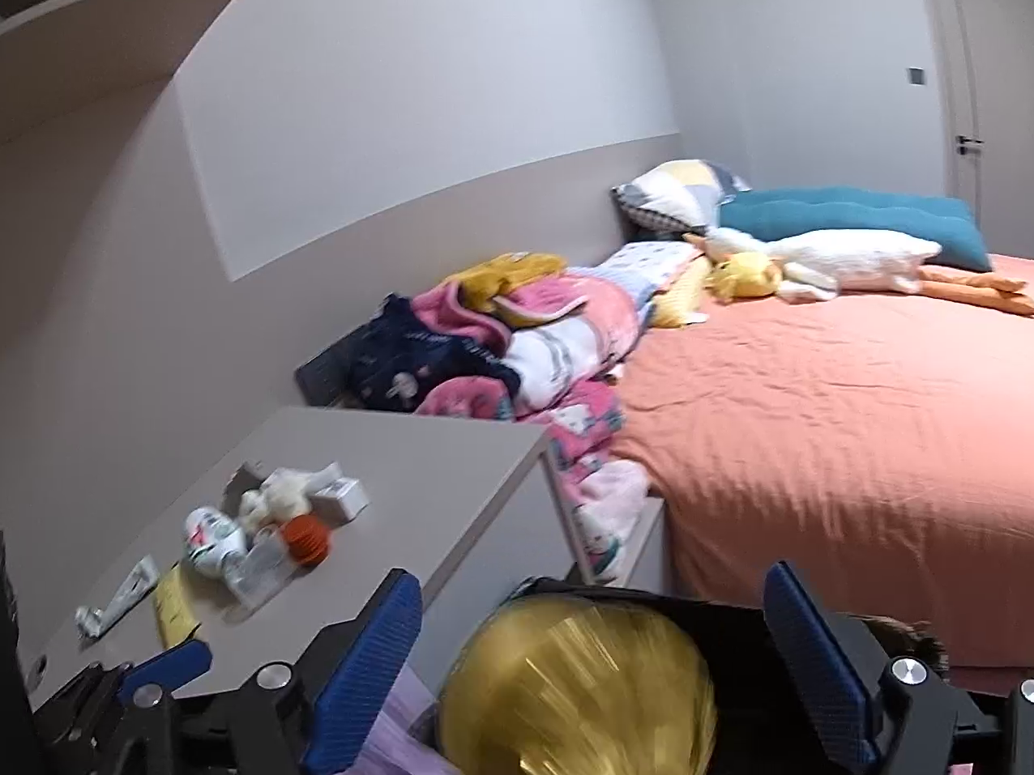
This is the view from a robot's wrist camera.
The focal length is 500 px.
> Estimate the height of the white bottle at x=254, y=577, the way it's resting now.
It stands 3.5 cm high.
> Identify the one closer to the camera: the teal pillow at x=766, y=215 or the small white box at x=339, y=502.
The closer one is the small white box.
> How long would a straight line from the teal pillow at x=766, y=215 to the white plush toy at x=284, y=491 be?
About 176.9 cm.
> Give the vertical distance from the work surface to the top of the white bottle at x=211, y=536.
Its top is 4.0 cm up.
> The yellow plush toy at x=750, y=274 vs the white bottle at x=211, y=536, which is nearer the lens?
I'd say the white bottle.
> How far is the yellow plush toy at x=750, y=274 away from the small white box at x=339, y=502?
Best guess: 127.9 cm.
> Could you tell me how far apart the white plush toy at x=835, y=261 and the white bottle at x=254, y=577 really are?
Best guess: 153.9 cm.
